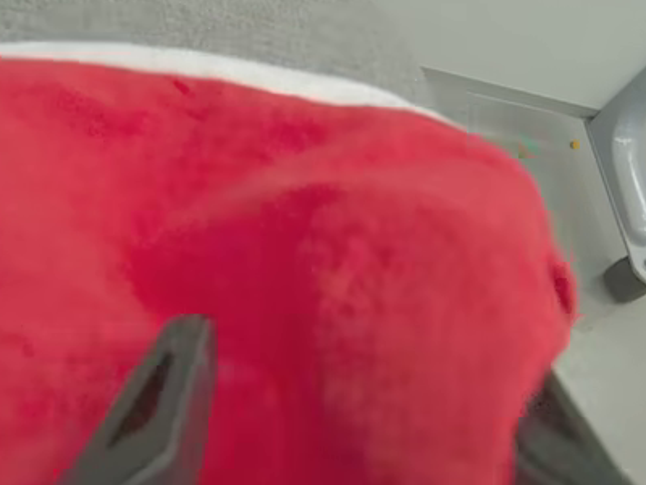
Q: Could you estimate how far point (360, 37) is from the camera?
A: 0.320 meters
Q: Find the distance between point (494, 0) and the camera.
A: 0.746 meters
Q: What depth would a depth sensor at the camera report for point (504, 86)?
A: 0.864 meters
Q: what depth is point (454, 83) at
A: 0.846 meters
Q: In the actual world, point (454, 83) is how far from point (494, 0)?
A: 0.116 meters
